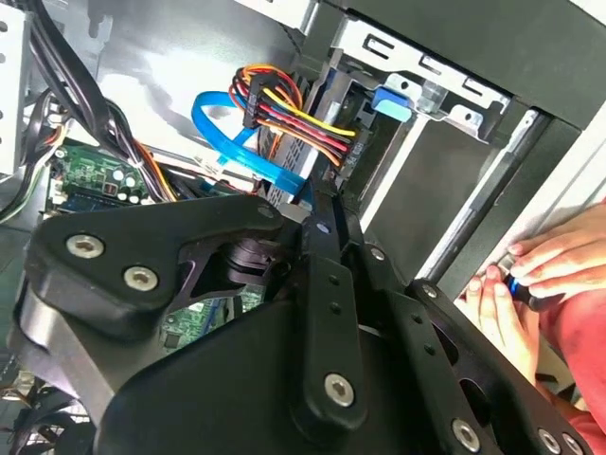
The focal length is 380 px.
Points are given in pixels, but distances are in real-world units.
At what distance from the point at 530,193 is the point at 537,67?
0.193ft

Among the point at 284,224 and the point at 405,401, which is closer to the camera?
the point at 405,401

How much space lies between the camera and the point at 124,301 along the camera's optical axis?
0.066 m

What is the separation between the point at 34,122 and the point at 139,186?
10.2 cm

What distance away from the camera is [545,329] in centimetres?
64.4

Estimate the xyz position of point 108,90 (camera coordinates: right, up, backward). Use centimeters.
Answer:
(-14.8, 10.2, -28.4)

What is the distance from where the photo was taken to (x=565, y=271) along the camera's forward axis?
385 millimetres

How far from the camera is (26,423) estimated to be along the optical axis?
0.316 metres

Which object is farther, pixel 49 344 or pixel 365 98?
pixel 365 98

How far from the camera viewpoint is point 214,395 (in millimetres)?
62

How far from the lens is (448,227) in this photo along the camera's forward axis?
0.630ft

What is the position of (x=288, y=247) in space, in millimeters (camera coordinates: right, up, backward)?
(-4, -7, -117)

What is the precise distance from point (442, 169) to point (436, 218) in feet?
0.110

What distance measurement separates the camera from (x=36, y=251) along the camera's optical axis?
0.066m

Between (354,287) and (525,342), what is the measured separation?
1.391ft

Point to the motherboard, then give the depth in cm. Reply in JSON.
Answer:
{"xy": [95, 176], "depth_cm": 29.9}

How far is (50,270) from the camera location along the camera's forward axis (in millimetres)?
65
